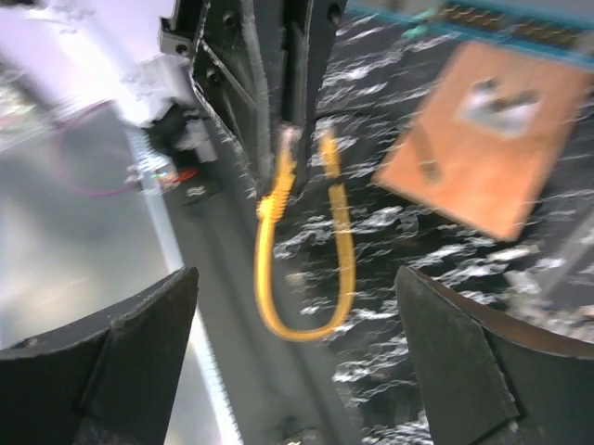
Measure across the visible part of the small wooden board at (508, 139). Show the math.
True size ≈ 23.8 cm
Edge pixels: (425, 98), (554, 162)
Size in pixels = √((554 - 425)² + (162 - 98)²) = 144 px
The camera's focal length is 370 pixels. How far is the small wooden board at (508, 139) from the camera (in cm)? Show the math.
Distance from the camera = focal length × true size / size in pixels = 370 × 23.8 / 144 = 61.2 cm
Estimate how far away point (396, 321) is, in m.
0.528
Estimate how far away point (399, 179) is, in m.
0.604
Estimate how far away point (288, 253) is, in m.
0.594
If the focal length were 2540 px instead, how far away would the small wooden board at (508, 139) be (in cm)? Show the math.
Distance from the camera = focal length × true size / size in pixels = 2540 × 23.8 / 144 = 419.8 cm
